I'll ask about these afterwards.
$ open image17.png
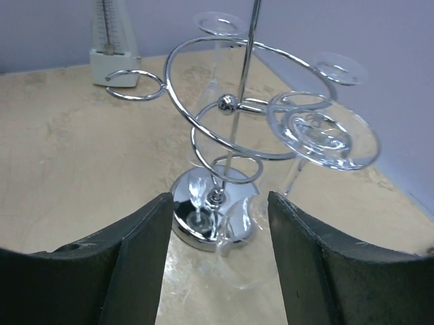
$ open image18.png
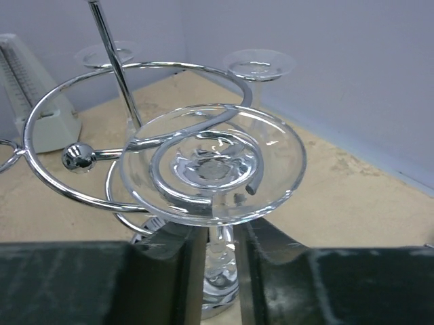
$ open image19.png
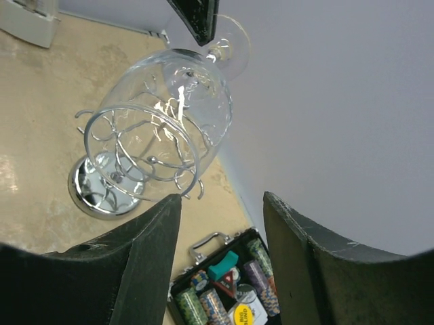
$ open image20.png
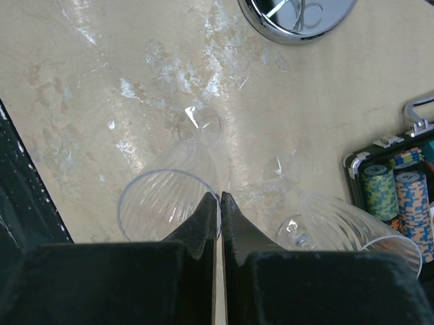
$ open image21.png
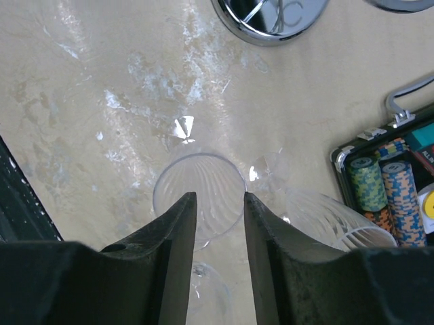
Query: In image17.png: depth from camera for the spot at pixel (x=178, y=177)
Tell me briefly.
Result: I'd estimate 444 millimetres.
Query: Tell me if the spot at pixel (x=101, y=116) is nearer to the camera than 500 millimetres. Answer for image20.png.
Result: Yes.
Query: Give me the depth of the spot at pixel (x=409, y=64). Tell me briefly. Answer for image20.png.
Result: Looks like 346 millimetres.
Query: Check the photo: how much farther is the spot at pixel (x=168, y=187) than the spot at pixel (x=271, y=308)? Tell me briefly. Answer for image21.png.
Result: Roughly 289 millimetres.
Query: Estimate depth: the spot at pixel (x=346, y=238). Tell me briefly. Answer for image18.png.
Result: Its depth is about 353 millimetres.
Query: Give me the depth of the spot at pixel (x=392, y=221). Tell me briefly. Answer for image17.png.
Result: Close to 438 millimetres.
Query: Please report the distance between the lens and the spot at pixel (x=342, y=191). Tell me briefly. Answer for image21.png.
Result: Around 386 millimetres.
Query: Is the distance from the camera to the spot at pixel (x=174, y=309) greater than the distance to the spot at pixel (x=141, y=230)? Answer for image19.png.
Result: Yes.
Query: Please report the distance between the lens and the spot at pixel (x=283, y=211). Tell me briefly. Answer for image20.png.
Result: It's roughly 386 millimetres from the lens.
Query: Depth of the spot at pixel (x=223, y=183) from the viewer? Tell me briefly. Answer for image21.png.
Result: The camera is 372 millimetres from the spot at pixel (x=223, y=183).
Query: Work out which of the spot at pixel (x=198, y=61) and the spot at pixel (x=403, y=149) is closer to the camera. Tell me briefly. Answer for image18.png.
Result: The spot at pixel (x=403, y=149) is closer to the camera.
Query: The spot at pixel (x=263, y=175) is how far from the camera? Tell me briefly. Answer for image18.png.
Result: Maybe 106 millimetres.
